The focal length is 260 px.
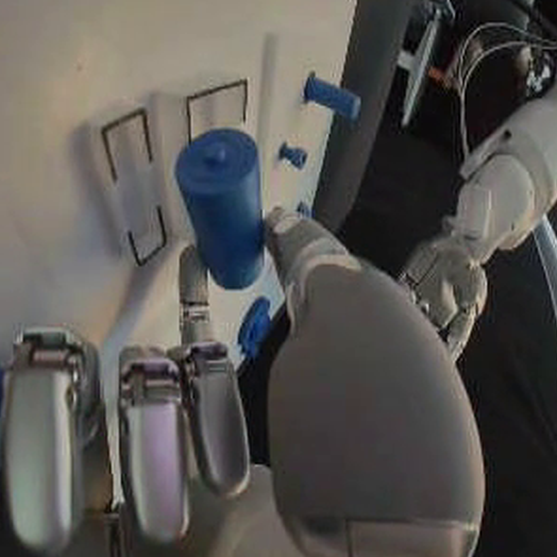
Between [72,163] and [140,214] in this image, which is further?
[140,214]

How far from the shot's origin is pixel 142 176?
3.62 inches

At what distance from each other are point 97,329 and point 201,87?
0.11m

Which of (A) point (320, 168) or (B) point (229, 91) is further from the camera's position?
(A) point (320, 168)

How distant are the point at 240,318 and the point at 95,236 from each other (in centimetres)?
21.7

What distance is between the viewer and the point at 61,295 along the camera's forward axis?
0.09 metres

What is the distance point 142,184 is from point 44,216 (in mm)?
41

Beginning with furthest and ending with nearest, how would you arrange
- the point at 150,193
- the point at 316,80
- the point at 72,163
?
the point at 316,80, the point at 150,193, the point at 72,163

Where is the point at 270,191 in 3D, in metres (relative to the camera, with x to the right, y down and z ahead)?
(-0.006, -0.061, 0.221)

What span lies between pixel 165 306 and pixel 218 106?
10.5 centimetres

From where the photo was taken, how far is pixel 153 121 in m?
0.09

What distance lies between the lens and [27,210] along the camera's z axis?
61mm

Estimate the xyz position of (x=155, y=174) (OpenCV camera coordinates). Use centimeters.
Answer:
(-5.1, -3.7, 9.8)

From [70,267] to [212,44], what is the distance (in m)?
0.11

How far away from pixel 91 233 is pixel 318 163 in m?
0.28

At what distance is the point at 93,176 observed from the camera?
0.271 feet

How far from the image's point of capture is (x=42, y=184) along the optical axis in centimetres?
6.4

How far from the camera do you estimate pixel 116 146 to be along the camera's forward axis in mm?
76

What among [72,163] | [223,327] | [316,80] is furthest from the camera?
[223,327]

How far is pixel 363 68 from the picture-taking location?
0.33 metres

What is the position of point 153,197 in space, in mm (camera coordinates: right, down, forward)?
(-54, -30, 102)

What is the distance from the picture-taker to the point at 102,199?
9.0cm

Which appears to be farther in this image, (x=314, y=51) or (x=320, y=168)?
(x=320, y=168)
